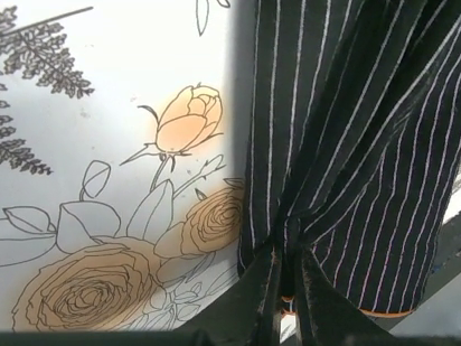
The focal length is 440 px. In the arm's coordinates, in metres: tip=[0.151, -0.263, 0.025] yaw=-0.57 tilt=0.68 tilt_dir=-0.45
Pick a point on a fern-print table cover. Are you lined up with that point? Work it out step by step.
Fern-print table cover: pixel (96, 46)
Spot straight below the gripper: (266, 233)
Offset right in the image: about -0.036 m
Offset up in the image: about 0.082 m
Image right, in the arm's axes = (cos(yaw), sin(yaw)) = (cos(-0.57), sin(-0.57)) = (0.842, -0.540)
Image up, in the arm's axes = (-sin(yaw), cos(yaw)) = (0.540, 0.842)
Move = offset right * image right + offset up * image up = -0.036 * (0.842, -0.540) + 0.082 * (0.540, 0.842) = (0.014, 0.088) m
New position = tip + move = (0.151, -0.263) + (0.014, 0.088) = (0.165, -0.175) m
Length of the move = sqrt(0.014^2 + 0.088^2) = 0.089 m
Lined up (within 0.02 m)? 0.089 >= 0.02, so no
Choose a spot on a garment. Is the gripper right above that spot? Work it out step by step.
Garment: pixel (383, 31)
Spot straight below the gripper: (266, 233)
Offset right in the image: about 0.025 m
Offset up in the image: about 0.073 m
Image right, in the arm's axes = (cos(yaw), sin(yaw)) = (cos(-0.57), sin(-0.57)) = (0.842, -0.540)
Image up, in the arm's axes = (-sin(yaw), cos(yaw)) = (0.540, 0.842)
Move = offset right * image right + offset up * image up = 0.025 * (0.842, -0.540) + 0.073 * (0.540, 0.842) = (0.060, 0.048) m
New position = tip + move = (0.151, -0.263) + (0.060, 0.048) = (0.211, -0.215) m
Length of the move = sqrt(0.060^2 + 0.048^2) = 0.077 m
Lined up (within 0.02 m)? 0.077 >= 0.02, so no
